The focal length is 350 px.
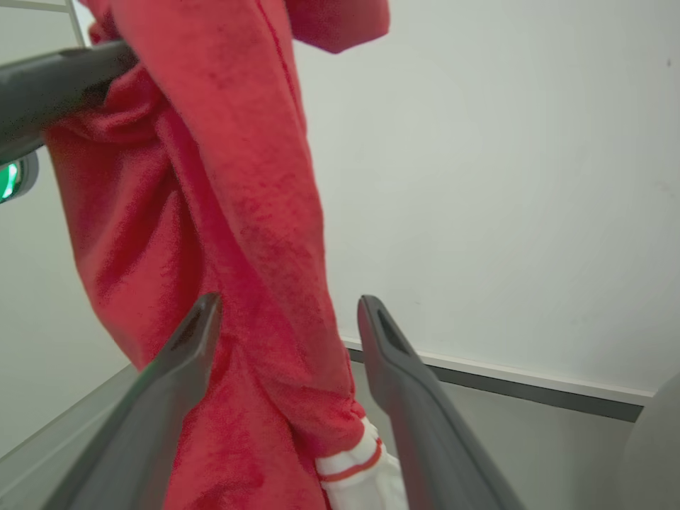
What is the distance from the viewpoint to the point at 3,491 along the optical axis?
537 mm

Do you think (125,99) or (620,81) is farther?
(620,81)

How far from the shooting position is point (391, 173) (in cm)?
67.7

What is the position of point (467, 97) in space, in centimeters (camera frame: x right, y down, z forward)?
(19.5, -24.4, 58.3)

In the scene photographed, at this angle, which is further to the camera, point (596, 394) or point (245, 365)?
point (596, 394)

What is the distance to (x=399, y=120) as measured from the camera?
63.7cm

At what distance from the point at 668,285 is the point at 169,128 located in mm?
724

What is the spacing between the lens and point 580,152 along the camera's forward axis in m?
0.552

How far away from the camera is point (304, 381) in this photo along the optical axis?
11.9 cm

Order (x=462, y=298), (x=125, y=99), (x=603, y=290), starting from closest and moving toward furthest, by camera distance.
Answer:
(x=125, y=99) → (x=603, y=290) → (x=462, y=298)

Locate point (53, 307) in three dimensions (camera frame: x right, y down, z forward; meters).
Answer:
(-0.600, 0.108, 0.646)

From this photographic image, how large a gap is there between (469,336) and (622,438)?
30.1 cm

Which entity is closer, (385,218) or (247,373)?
(247,373)

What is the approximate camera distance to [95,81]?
0.317ft

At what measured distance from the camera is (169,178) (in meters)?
0.113

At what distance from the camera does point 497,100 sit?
57.0 centimetres

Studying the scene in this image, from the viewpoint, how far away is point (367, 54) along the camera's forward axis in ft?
2.019

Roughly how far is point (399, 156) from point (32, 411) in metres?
0.886

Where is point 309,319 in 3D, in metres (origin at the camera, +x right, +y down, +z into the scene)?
(-0.010, 0.020, 0.107)

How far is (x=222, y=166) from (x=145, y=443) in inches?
2.67

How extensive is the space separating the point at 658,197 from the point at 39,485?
120.9 cm

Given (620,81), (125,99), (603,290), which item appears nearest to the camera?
(125,99)

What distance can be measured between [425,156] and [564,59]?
222mm
